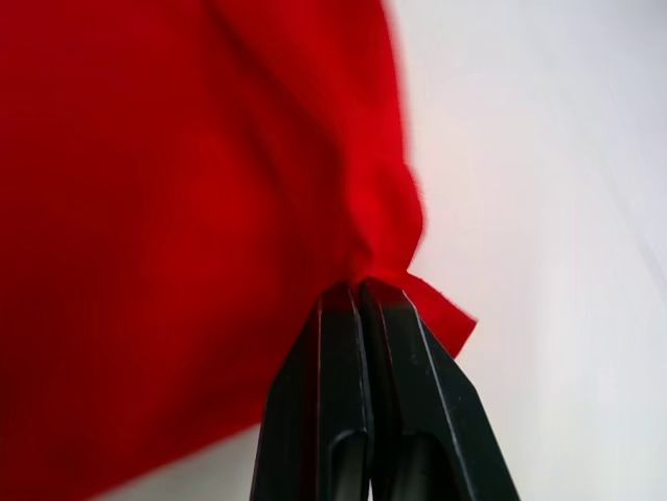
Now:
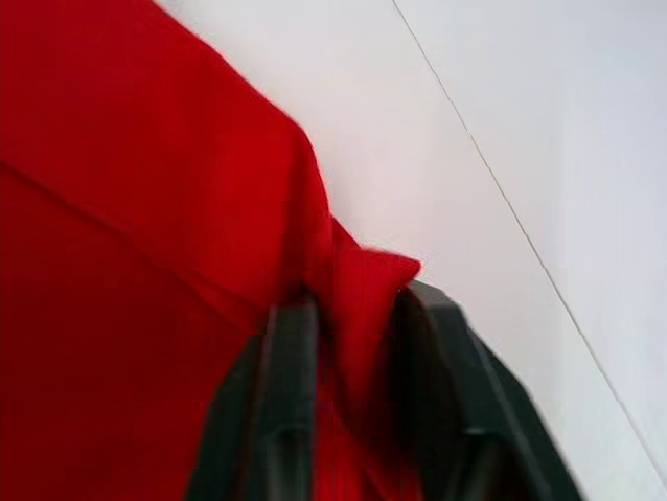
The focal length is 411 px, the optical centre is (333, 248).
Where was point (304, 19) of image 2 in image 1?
[512, 39]
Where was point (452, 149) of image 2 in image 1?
[589, 139]
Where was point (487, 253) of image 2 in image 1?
[614, 206]
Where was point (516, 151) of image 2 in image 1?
[626, 156]
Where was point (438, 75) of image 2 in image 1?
[579, 96]
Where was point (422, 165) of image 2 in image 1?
[575, 140]
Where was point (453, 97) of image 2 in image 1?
[588, 111]
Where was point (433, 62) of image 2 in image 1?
[576, 88]
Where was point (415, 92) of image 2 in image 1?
[568, 100]
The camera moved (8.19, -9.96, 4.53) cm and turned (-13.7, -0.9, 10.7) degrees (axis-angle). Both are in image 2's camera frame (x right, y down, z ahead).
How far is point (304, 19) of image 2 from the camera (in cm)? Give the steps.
Same point in image 1: (512, 39)
Lens distortion: small
With the camera's turn undone = (512, 39) rotated by (13.7, 0.9, -10.7) degrees = (494, -146)
Shift in x = 494 - 304 = 190 px
Pixels from centre = 494 - 333 = 161 px
Depth = (focal length · move right - pixels from centre · move ahead) / shift = (411 · 8.19 - 161 · 4.53) / 190 = (3366.09 - 729.33) / 190 = 2636.76 / 190 = 13.9 cm
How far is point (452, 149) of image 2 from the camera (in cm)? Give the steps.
Same point in image 1: (589, 139)
Lens distortion: small
With the camera's turn undone = (589, 139) rotated by (13.7, 0.9, -10.7) degrees = (591, -32)
Shift in y = -32 - 149 = -181 px
Pixels from centre = -32 - 248 = -280 px
Depth = (focal length · move down - pixels from centre · move ahead) / shift = (411 · (-9.96) - (-280) · 4.53) / (-181) = (-4093.56 - (-1268.4)) / (-181) = -2825.16 / (-181) = 15.6 cm
